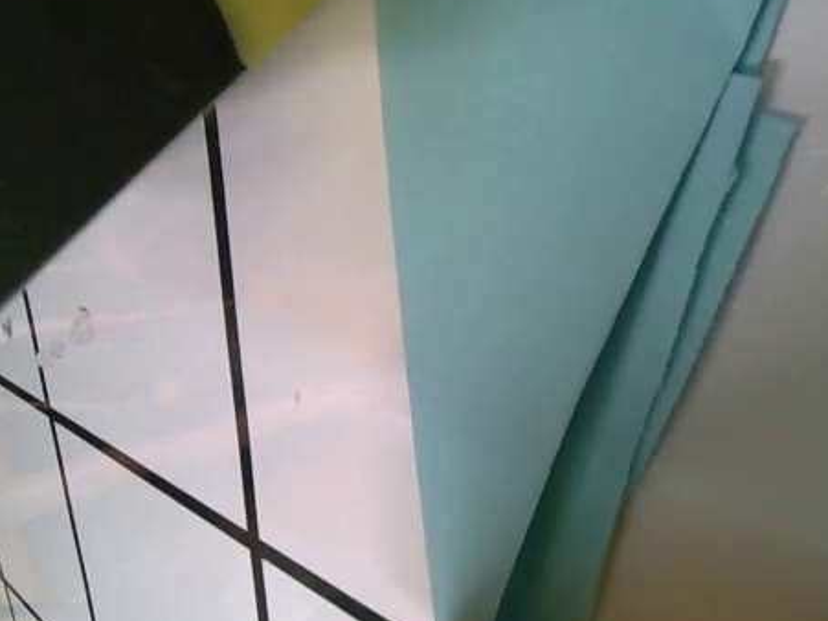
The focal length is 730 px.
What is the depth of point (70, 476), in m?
0.200
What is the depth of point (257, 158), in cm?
10.3
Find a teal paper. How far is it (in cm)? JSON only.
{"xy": [772, 136], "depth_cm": 5.7}
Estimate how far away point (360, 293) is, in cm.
9.6
